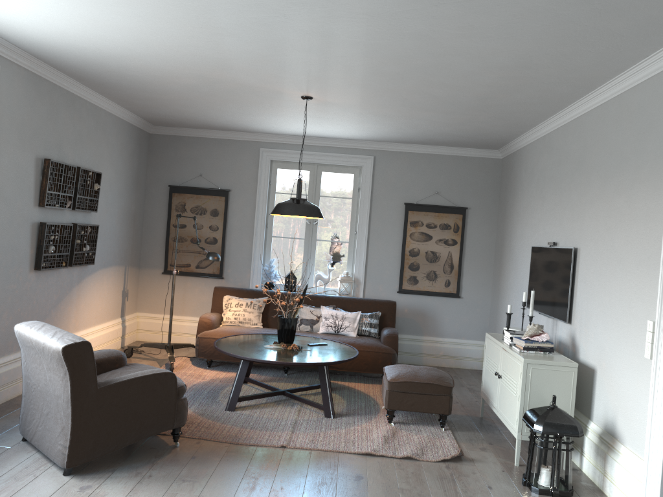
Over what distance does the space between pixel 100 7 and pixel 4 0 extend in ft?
1.87

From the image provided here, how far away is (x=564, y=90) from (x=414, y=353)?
390 centimetres

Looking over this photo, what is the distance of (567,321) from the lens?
454 centimetres

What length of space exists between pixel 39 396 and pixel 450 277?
490 centimetres

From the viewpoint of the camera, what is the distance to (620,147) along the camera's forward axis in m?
3.93

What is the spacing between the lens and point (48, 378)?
3.47 metres

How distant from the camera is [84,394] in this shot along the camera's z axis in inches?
131

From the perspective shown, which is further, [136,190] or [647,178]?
[136,190]

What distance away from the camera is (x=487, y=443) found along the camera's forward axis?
4454 mm

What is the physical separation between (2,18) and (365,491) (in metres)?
3.74

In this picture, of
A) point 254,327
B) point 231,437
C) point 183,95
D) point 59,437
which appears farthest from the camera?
point 254,327

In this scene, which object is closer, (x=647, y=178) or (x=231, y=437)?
(x=647, y=178)

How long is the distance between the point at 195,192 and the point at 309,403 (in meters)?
3.46

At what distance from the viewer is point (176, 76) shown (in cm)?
478

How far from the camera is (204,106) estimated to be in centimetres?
587

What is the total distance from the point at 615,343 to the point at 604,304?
12.4 inches

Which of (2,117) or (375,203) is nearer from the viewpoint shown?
(2,117)

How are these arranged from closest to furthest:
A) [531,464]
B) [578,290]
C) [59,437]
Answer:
[59,437] → [531,464] → [578,290]

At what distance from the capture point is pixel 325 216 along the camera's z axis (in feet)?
23.9

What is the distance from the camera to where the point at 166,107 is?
608 centimetres

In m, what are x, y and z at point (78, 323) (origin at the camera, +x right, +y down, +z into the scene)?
(-2.55, 0.79, 5.78)

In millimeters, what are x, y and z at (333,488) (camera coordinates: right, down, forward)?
(14, 1462, 3436)

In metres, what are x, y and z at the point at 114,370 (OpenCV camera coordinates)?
(-1.55, 0.90, 4.10)
